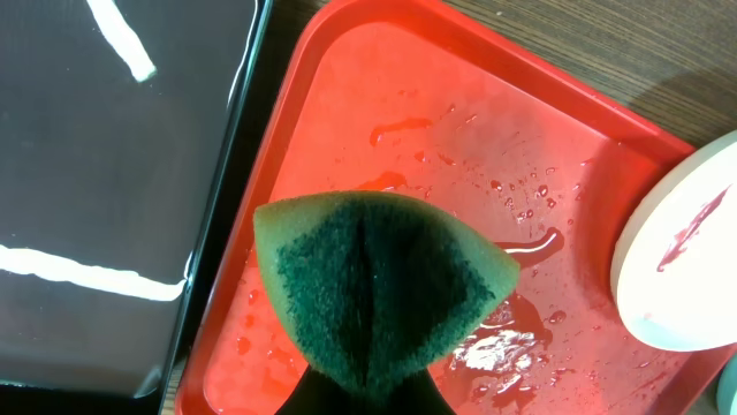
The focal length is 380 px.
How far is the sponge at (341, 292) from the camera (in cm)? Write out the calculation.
True size ≈ 3.7 cm
Opposite edges: (293, 341), (428, 205)
Size in the image = √((428 - 293)² + (341 - 205)²) = 192 px
Depth = focal length · true size / size in the image = 380 · 3.7 / 192 = 7.3 cm
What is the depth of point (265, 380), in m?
0.247
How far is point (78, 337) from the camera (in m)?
0.211
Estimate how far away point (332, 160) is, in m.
0.205
